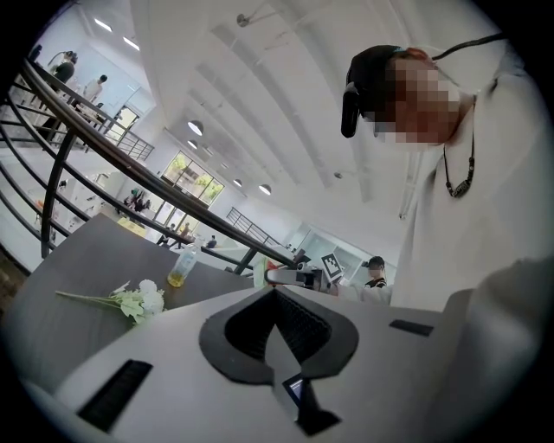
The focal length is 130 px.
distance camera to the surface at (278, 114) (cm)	281
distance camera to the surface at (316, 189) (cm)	495
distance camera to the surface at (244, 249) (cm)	276
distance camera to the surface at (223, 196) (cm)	738
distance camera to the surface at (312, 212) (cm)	465
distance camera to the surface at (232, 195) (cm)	761
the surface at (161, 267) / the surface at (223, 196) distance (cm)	758
